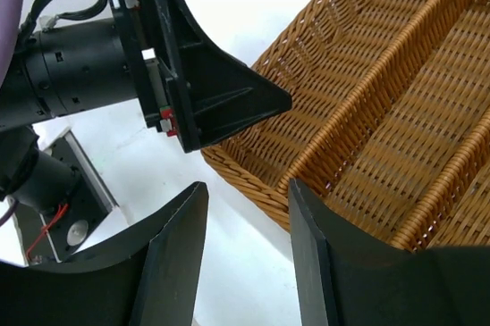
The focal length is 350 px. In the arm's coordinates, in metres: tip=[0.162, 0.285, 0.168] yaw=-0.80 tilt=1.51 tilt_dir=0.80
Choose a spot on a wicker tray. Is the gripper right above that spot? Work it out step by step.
Wicker tray: pixel (399, 59)
Going straight down, the gripper lands at: (337, 274)
Gap right in the picture ≈ 0.083 m
Gap up in the picture ≈ 0.143 m
Picture right, in the arm's axes = (cos(yaw), sin(yaw)) = (cos(-0.80), sin(-0.80)) = (0.697, -0.717)
Picture up, in the arm's axes = (-sin(yaw), cos(yaw)) = (0.717, 0.697)
Move = gap right × picture right + gap up × picture up = 0.083 × (0.697, -0.717) + 0.143 × (0.717, 0.697) = (0.160, 0.040) m
Target = tip + move = (0.162, 0.285) + (0.160, 0.040) = (0.322, 0.325) m
Length of the move = √(0.160² + 0.040²) = 0.165 m
Lined up (within 0.02 m)? 0.165 ≥ 0.02, so no
